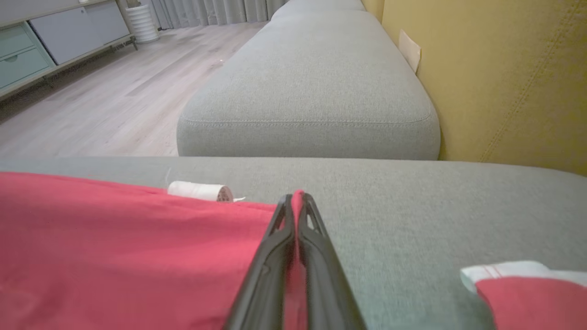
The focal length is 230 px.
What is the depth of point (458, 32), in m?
0.409
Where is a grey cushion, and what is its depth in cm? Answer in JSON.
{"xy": [314, 94], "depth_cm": 45.0}
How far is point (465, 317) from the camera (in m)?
0.141
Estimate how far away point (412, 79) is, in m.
0.499
